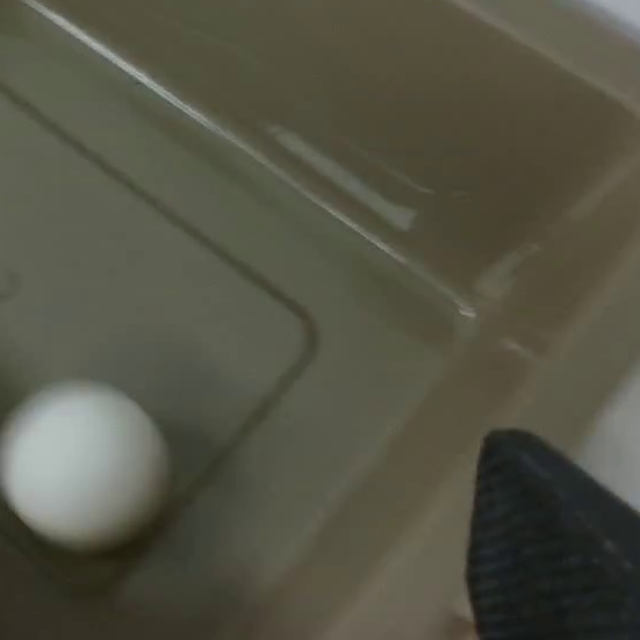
**Question:** If the plain ball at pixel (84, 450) were pushed directly toward the centre of the photo, which way would it move in the image, left or right?
**Answer:** Right

**Question:** If this photo were flipped left to right, which half would the plain ball appear in, right or left?
**Answer:** Right

